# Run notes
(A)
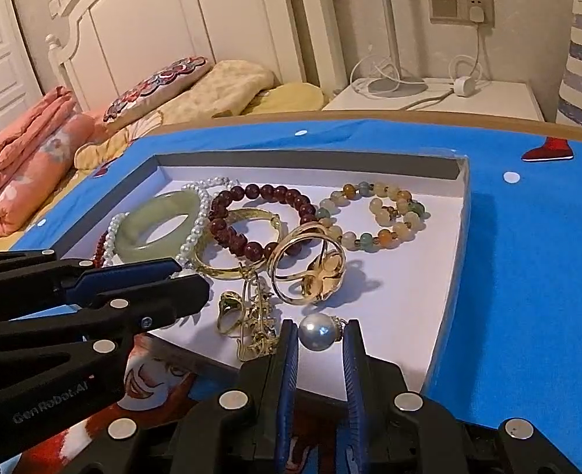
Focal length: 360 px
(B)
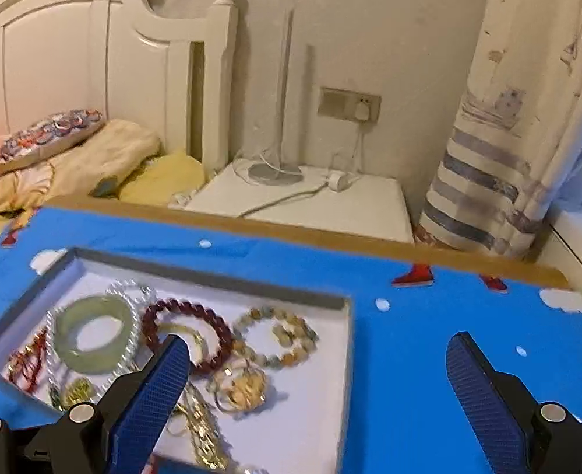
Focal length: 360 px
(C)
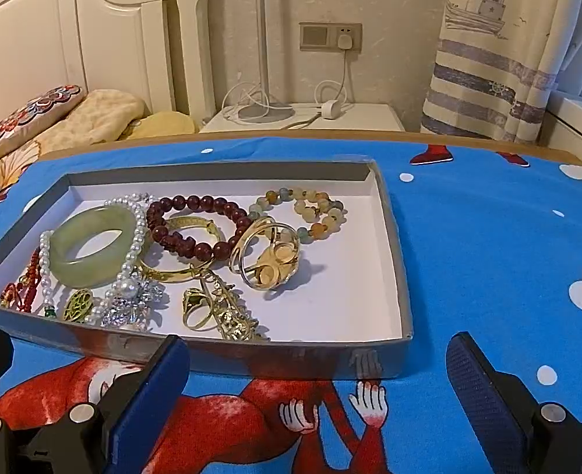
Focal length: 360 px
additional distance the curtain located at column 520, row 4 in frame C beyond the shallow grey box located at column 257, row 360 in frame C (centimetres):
34.3
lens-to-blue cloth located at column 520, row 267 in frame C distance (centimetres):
21.1
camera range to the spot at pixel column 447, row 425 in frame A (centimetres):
6.4
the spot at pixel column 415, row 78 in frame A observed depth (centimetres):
89.1
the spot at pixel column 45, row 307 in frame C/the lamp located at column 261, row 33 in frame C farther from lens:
lamp located at column 261, row 33 in frame C
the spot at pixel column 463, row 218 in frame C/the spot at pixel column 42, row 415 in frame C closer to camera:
spot at pixel column 42, row 415 in frame C
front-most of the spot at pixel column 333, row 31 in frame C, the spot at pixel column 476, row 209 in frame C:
spot at pixel column 476, row 209 in frame C
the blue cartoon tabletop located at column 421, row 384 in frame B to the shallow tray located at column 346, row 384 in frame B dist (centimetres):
7.9
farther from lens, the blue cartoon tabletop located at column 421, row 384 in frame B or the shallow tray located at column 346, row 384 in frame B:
blue cartoon tabletop
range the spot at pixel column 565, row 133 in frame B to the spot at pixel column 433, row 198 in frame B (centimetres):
39.1
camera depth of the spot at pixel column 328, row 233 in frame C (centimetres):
24.9
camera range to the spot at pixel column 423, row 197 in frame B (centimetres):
107.1
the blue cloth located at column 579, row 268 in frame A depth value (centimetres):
15.4
